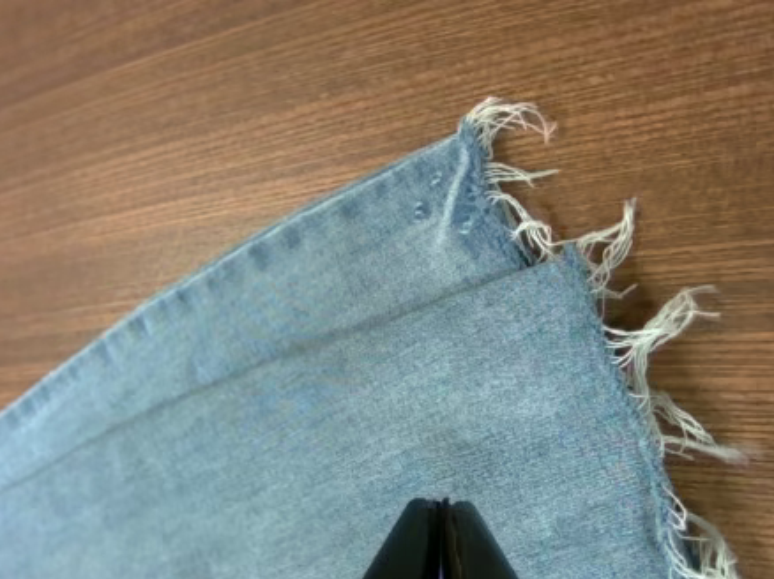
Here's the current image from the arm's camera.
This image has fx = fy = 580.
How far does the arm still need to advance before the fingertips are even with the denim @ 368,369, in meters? 0.105
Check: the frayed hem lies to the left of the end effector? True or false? False.
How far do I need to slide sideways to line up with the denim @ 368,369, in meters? 0.026 to the left
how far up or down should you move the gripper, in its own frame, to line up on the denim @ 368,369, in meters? 0.031 down
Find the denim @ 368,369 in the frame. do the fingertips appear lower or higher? Lower.
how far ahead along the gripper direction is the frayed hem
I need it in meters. 0.046
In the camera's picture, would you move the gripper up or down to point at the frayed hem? down
